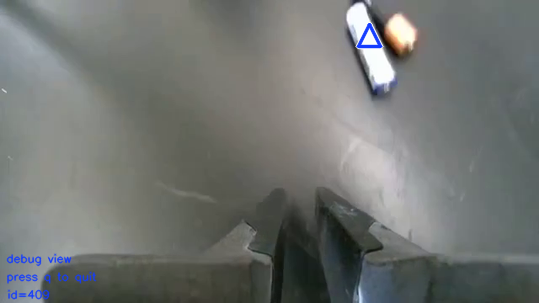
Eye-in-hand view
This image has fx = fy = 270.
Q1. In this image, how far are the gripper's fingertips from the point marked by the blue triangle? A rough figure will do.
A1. 81mm

